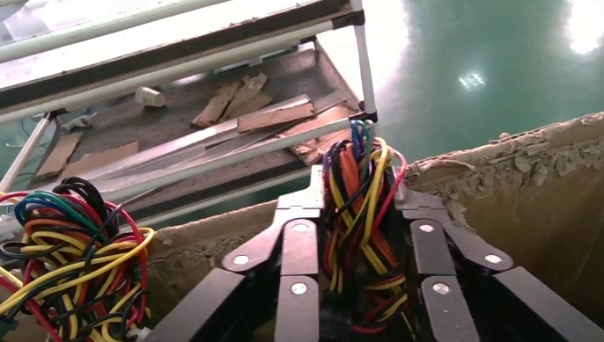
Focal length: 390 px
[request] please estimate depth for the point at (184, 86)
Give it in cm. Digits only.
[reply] 158
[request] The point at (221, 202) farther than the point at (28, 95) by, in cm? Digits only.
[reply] 29
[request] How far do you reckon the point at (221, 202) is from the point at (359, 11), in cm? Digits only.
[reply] 63
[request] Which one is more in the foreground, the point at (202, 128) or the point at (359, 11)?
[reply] point at (359, 11)
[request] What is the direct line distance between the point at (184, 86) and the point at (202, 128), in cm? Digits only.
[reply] 36
